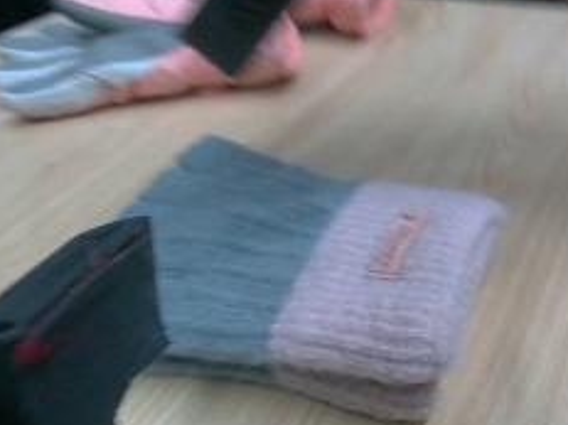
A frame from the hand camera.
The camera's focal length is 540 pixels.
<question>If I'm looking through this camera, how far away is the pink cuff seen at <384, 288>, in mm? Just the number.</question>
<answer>156</answer>
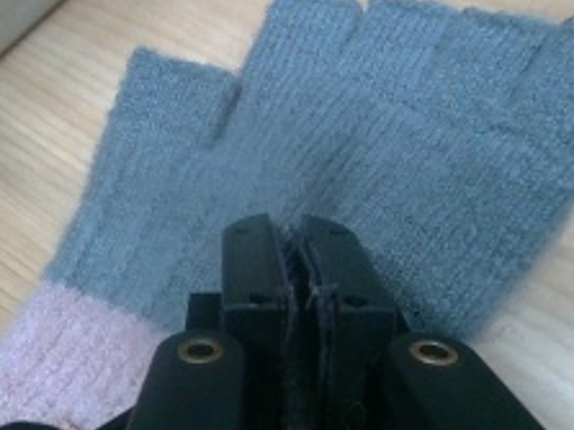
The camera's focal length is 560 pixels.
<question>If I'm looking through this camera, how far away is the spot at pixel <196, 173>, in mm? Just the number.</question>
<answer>115</answer>
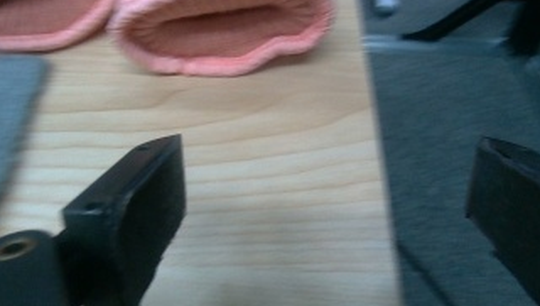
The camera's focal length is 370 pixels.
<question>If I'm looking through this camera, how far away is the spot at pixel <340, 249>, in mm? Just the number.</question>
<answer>123</answer>
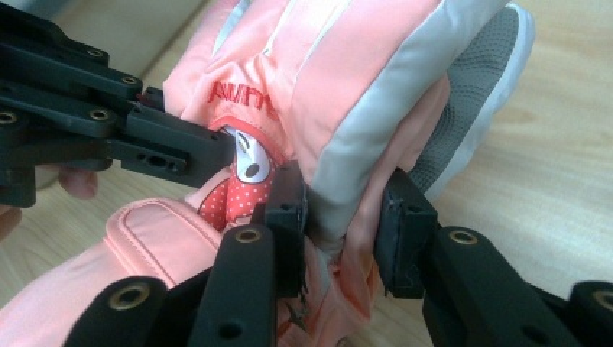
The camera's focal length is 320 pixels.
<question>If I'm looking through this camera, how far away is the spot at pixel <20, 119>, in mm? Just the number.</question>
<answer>82</answer>
